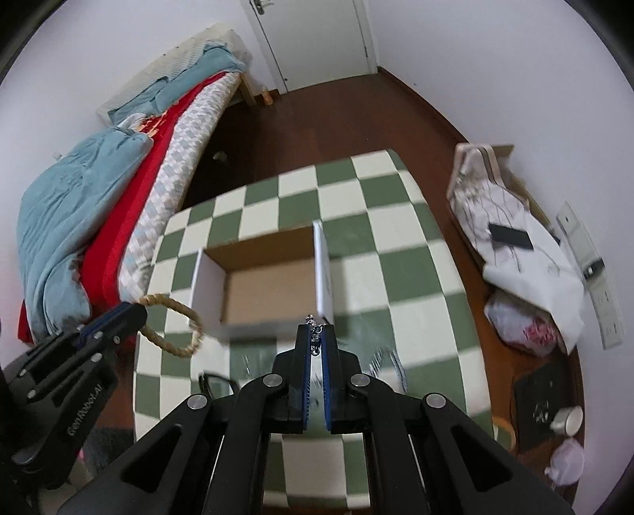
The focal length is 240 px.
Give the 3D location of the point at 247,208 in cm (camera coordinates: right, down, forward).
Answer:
(-13.3, -11.9, 45.4)

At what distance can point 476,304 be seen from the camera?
2.173 feet

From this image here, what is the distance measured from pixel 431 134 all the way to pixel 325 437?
4.705ft

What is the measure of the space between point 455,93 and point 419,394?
1.273 meters

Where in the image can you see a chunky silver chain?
(390,363)

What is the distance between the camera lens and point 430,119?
1.170 meters

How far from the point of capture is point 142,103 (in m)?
1.360

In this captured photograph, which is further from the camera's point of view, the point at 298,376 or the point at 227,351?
the point at 227,351

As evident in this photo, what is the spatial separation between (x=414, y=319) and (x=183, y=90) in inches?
77.75

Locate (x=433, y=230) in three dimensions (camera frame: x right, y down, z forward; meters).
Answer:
(0.176, -0.058, 0.333)

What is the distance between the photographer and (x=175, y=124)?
842 millimetres

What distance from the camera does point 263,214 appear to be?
1.423 feet

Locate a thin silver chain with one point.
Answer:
(315, 333)

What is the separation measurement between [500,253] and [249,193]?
65.2 centimetres

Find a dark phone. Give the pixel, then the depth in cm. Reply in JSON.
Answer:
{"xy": [509, 236], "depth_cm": 52.0}

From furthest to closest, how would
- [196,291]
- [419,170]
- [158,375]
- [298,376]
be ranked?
1. [419,170]
2. [158,375]
3. [196,291]
4. [298,376]

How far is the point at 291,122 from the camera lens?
146.5 centimetres

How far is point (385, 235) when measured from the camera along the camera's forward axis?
1.145 ft

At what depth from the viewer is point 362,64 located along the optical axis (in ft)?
5.228

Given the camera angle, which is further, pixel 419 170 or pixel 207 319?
pixel 419 170
